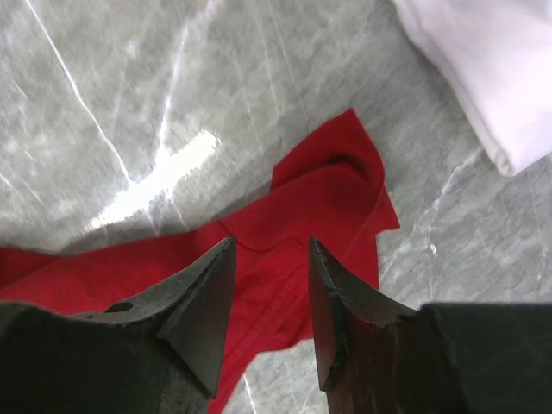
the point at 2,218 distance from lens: 22.5 cm.
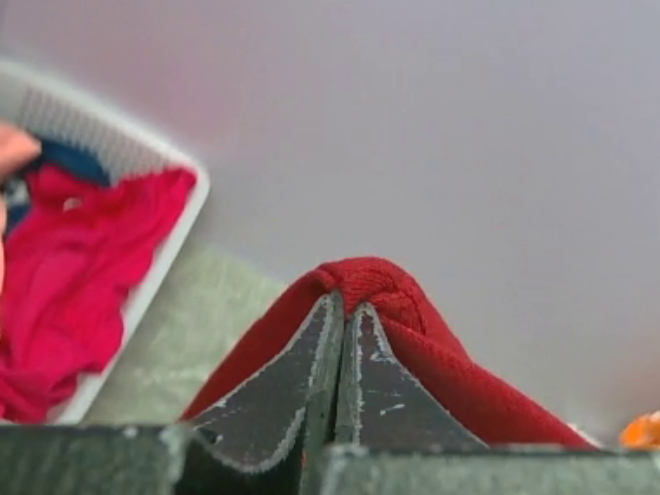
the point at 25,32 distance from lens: 69.4 cm.
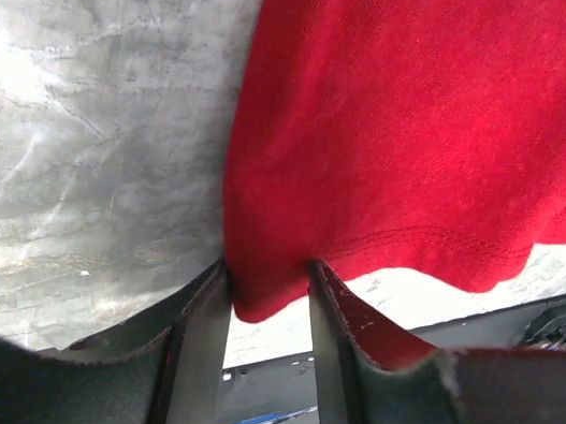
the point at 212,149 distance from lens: 11.4 cm.
